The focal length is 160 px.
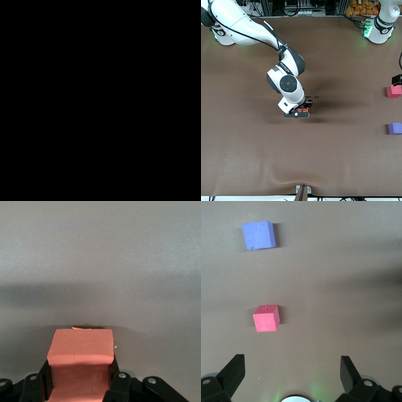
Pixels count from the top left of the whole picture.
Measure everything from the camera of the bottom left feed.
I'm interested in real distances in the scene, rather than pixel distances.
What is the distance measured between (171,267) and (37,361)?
206 mm

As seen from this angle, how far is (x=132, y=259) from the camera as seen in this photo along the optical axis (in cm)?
18.9

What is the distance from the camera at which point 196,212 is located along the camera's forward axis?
17.6 cm

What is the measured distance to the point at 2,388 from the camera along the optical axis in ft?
0.321

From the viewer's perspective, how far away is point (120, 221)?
18.3 cm

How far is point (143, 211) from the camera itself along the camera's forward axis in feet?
0.589

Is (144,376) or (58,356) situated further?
(144,376)

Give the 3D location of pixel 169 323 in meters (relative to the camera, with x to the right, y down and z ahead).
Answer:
(0.082, 0.026, 0.198)

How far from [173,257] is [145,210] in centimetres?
6.0

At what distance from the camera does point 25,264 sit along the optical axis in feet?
0.633

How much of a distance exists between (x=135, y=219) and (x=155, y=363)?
17.5 centimetres

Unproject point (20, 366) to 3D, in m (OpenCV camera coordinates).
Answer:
(-0.111, 0.090, 0.217)

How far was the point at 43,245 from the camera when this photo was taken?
18.7 centimetres

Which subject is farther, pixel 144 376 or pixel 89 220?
pixel 144 376

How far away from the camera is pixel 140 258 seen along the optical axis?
18.8 centimetres

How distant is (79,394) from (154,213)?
196 millimetres

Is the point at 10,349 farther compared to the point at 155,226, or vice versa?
the point at 10,349
